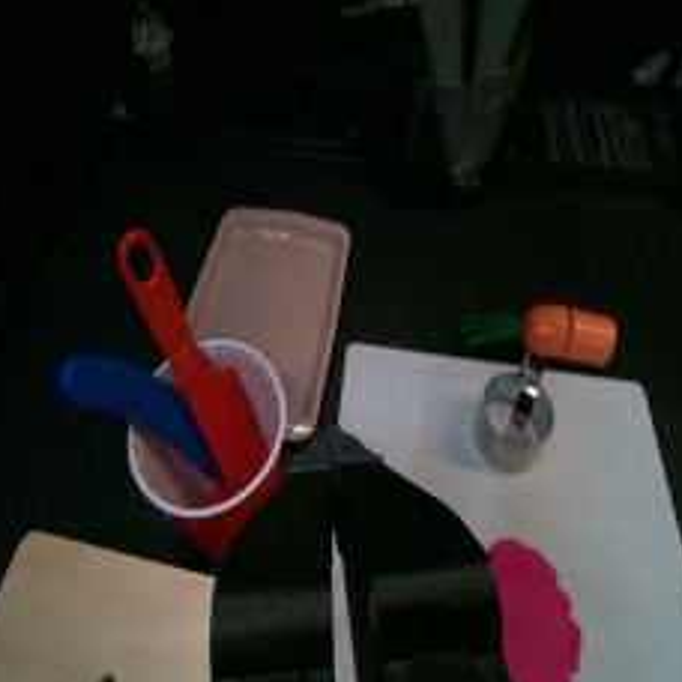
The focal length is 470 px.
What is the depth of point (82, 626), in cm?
23.3
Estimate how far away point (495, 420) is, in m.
0.375
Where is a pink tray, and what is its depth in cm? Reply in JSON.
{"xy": [270, 294], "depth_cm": 46.1}
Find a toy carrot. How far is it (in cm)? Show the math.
Pixel: (566, 330)
Edges: (468, 317), (613, 341)
Size in the image = sqrt((613 - 468)^2 + (341 - 317)^2) = 147 px
Actual size: about 12.1 cm
Depth = focal length * actual size / size in the image = 470 * 12.1 / 147 = 38.7 cm
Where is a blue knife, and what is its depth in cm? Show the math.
Pixel: (130, 399)
Edges: (64, 364), (199, 434)
Size in the image = sqrt((199 - 64)^2 + (434 - 364)^2) = 152 px
Actual size: about 9.0 cm
Depth = focal length * actual size / size in the image = 470 * 9.0 / 152 = 27.8 cm
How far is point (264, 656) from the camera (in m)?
0.070
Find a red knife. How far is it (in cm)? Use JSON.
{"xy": [169, 309], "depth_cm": 28.0}
